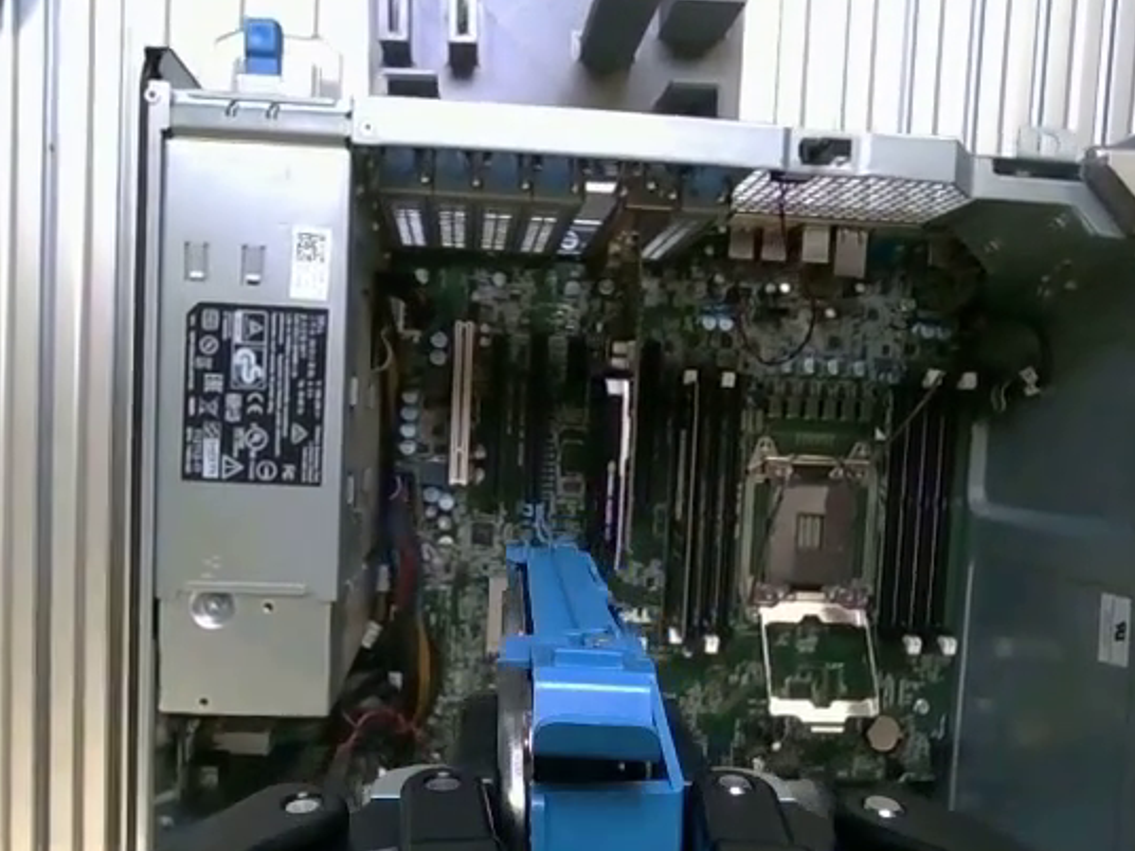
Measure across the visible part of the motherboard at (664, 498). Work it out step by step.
True size ≈ 30.6 cm
Edge pixels: (395, 486), (945, 512)
Size in the image = √((945 - 395)² + (512 - 486)²) = 551 px
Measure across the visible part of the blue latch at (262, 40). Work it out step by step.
True size ≈ 1.8 cm
Edge pixels: (262, 20), (262, 73)
Size in the image = 73 - 20 = 53 px
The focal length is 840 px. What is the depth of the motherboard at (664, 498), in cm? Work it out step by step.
Distance = focal length × true size / size in the image = 840 × 30.6 / 551 = 46.6 cm
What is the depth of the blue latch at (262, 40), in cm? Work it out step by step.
Distance = focal length × true size / size in the image = 840 × 1.8 / 53 = 28.5 cm
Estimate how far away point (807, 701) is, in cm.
46.7
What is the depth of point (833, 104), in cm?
47.4
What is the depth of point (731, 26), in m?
0.45
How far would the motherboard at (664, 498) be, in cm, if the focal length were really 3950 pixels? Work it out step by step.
Distance = focal length × true size / size in the image = 3950 × 30.6 / 551 = 219.4 cm
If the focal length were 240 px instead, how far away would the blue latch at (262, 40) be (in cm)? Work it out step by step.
Distance = focal length × true size / size in the image = 240 × 1.8 / 53 = 8.2 cm
